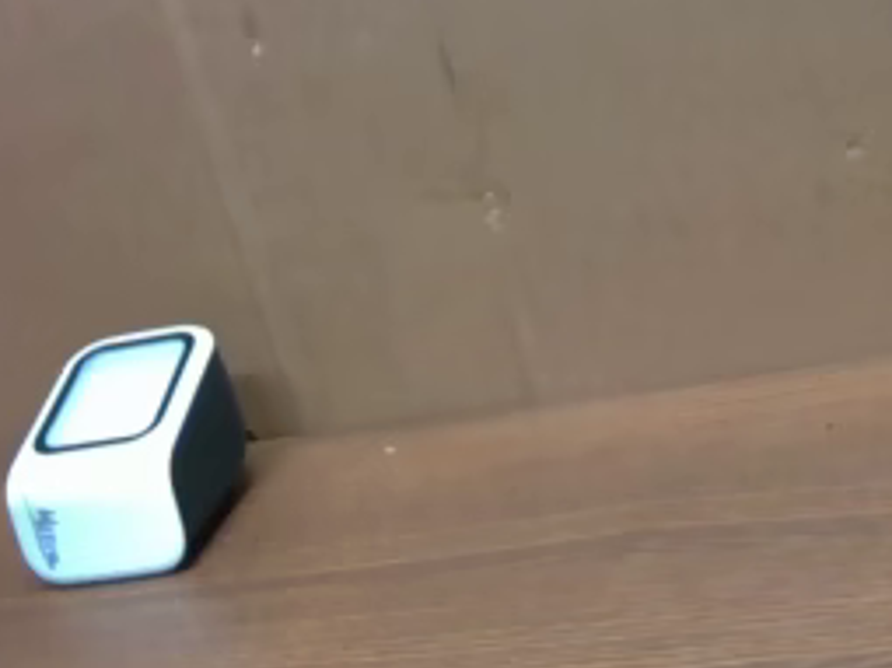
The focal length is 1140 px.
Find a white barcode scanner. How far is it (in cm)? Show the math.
Location: (127, 473)
Endpoints: (10, 480), (243, 433)
Size in pixels = sqrt((243 - 10)^2 + (480 - 433)^2) = 238 px
Actual size ≈ 11.7 cm
Depth = focal length * actual size / size in pixels = 1140 * 11.7 / 238 = 56.0 cm
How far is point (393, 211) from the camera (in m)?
0.623
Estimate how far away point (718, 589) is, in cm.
45.3
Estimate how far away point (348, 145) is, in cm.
61.0
